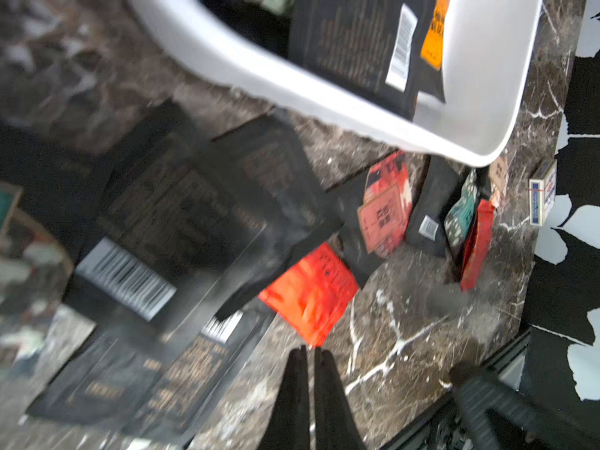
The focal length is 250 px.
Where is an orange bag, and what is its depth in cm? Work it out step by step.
Location: (313, 291)
Edges: (287, 321), (349, 271)
Span in the image = sqrt((349 - 287)^2 + (321 - 271)^2) = 80 px
Actual span ≈ 5.4 cm
Depth = focal length * actual span / span in the image = 250 * 5.4 / 80 = 16.9 cm
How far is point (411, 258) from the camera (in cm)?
25.0
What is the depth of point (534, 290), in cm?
57.0
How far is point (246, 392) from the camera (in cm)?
16.4
